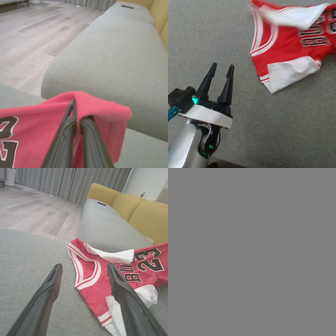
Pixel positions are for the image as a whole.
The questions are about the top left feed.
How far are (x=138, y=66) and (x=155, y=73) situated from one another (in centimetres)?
7.0

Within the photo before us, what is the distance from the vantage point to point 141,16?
4.168 feet

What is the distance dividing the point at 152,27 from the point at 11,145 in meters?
1.252

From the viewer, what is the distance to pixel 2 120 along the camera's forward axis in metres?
0.144

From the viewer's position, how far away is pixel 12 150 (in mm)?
132

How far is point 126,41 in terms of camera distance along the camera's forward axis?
0.654 meters

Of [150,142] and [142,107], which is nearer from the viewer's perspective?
[150,142]

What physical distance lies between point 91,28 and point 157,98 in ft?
1.923

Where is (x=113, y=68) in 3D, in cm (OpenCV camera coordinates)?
(11.1, -5.7, 45.0)

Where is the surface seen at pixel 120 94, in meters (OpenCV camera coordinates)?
(0.121, 0.034, 0.388)

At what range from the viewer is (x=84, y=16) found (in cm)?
241.0

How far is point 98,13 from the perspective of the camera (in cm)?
274.5

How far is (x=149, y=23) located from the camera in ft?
3.841

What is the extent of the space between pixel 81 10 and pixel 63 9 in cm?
41.6

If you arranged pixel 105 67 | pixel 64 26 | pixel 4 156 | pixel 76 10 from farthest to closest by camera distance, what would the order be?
pixel 76 10 → pixel 64 26 → pixel 105 67 → pixel 4 156

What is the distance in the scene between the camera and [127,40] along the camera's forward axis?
66.4 centimetres

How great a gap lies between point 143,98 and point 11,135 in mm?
380

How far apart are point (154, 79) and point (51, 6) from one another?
10.010 feet

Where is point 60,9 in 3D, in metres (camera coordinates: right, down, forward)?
(-0.516, -1.644, 2.620)

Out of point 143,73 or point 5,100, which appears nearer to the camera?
point 5,100

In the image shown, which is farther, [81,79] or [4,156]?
[81,79]

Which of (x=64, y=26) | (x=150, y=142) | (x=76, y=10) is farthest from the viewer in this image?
(x=76, y=10)

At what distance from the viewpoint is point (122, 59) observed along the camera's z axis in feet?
1.649
